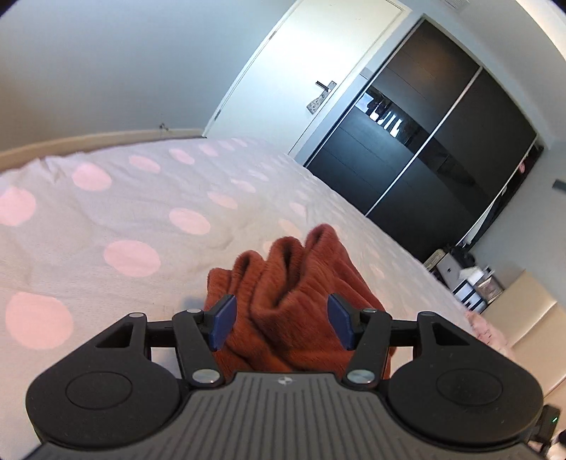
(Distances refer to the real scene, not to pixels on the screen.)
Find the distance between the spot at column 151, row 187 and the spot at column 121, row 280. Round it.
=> ~22 centimeters
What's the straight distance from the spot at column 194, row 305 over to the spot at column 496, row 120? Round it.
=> ~278 centimeters
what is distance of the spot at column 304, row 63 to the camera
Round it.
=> ~196 centimeters
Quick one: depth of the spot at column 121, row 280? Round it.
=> ~25 centimeters
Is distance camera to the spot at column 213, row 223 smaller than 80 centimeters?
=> yes
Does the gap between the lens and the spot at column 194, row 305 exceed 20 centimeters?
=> yes
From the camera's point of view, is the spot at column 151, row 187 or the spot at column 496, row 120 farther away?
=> the spot at column 496, row 120
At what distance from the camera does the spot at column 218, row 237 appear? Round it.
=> ~44 centimeters
